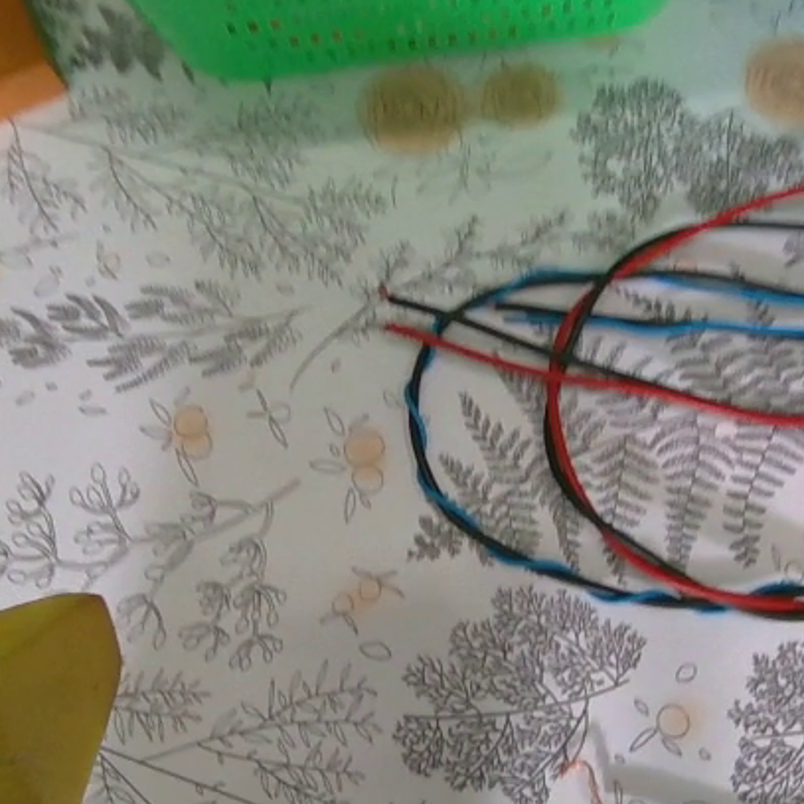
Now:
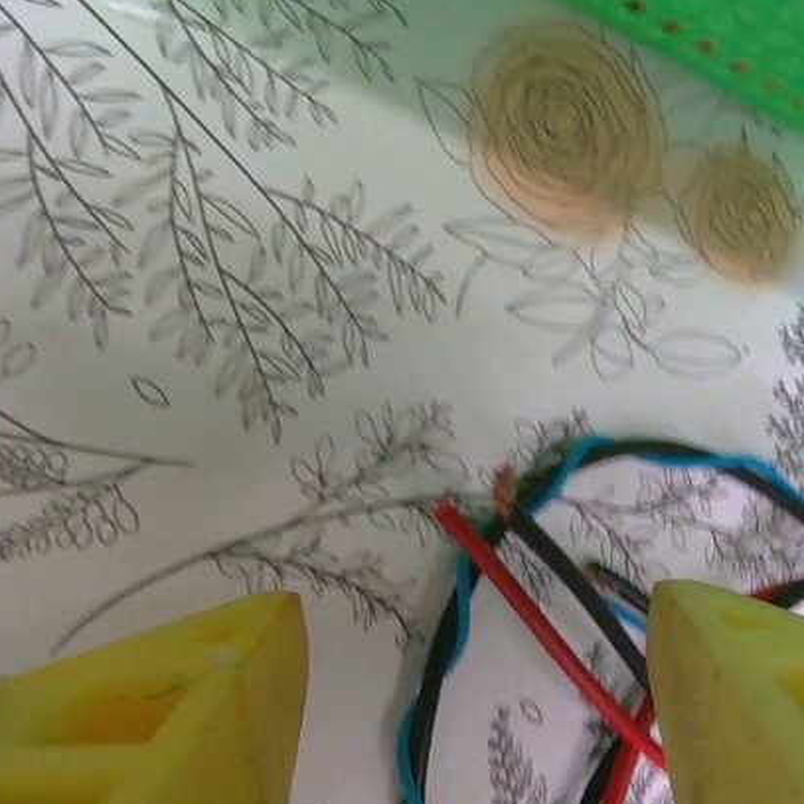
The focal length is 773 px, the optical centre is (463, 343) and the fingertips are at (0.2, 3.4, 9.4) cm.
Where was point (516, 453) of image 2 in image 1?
[448, 246]
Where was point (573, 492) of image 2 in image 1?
[486, 249]
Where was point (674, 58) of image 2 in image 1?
[447, 52]
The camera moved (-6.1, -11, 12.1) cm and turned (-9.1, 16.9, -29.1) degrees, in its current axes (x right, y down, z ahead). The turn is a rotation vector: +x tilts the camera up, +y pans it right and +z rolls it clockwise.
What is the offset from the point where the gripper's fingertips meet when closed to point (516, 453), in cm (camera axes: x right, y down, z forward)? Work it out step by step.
Match in image 1: (448, 246)
Lens distortion: small
With the camera's turn undone = (448, 246) rotated by (9.1, -16.9, 29.1) degrees = (304, 61)
Disparity in y = 61 - 453 = -392 px
Pixels from centre = 61 - 343 = -282 px
Depth = (focal length * move down - pixels from centre * move ahead) / disparity = (773 * (-11) - (-282) * 12.1) / (-392) = (-8503 - (-3412.2)) / (-392) = -5090.8 / (-392) = 13.0 cm
Right of the camera = (x - centre x) * depth / focal length = (516 - 463) * 13.0 / 773 = 0.9 cm
Down from the camera = (y - centre y) * depth / focal length = (453 - 343) * 13.0 / 773 = 1.8 cm
From the fingertips = (right, down, depth) - fingertips = (0.9, 1.8, 13.0) - (0.2, 3.4, 9.4) = (0.7, -1.6, 3.6) cm
Between the fingers? no
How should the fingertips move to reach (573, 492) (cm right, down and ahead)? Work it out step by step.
Match in image 1: (486, 249)
Lens distortion: small
With the camera's turn undone = (486, 249) rotated by (9.1, -16.9, 29.1) degrees = (338, 87)
Disparity in y = 87 - 492 = -405 px
Pixels from centre = 87 - 343 = -256 px
Depth = (focal length * move down - pixels from centre * move ahead) / disparity = (773 * (-11) - (-256) * 12.1) / (-405) = (-8503 - (-3097.6)) / (-405) = -5405.4 / (-405) = 13.3 cm
Right of the camera = (x - centre x) * depth / focal length = (573 - 463) * 13.3 / 773 = 1.9 cm
Down from the camera = (y - centre y) * depth / focal length = (492 - 343) * 13.3 / 773 = 2.6 cm
From the fingertips = (right, down, depth) - fingertips = (1.9, 2.6, 13.3) - (0.2, 3.4, 9.4) = (1.7, -0.8, 3.9) cm
Between the fingers? no
